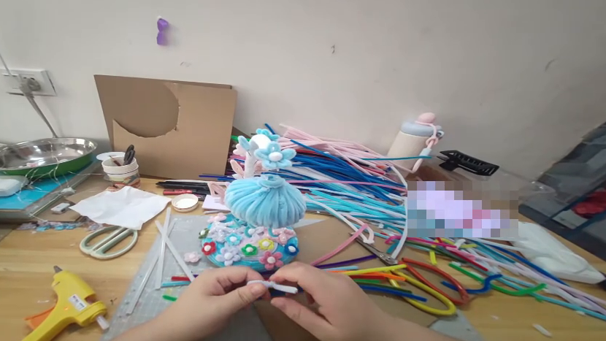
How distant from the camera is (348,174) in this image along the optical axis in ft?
1.938

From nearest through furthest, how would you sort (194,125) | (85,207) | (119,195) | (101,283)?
(101,283), (85,207), (119,195), (194,125)

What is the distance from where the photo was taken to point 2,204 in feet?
0.940

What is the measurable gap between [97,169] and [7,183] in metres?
0.181

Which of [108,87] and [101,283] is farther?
[108,87]

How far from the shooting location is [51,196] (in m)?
0.346

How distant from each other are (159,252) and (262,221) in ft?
0.739

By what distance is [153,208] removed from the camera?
40.7 centimetres

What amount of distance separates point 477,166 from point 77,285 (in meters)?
0.825

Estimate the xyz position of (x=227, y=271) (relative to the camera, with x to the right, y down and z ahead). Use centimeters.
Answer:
(-8.0, 14.3, 22.9)

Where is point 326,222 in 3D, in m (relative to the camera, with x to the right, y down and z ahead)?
(0.042, 0.139, 0.482)

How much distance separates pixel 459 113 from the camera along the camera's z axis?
698 mm

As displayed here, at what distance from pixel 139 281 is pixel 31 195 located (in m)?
0.316

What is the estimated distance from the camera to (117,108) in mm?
452

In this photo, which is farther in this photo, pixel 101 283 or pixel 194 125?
pixel 194 125

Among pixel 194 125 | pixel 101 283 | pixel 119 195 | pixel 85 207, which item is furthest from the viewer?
pixel 194 125

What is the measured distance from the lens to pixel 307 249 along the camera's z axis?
40.2 centimetres

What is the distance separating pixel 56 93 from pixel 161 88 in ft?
0.915

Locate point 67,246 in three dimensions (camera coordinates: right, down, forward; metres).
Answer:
(-0.393, 0.171, 0.298)

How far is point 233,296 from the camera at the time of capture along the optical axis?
21.3cm

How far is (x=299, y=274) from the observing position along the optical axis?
22.9cm

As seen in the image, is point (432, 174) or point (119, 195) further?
point (432, 174)

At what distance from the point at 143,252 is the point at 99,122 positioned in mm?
439
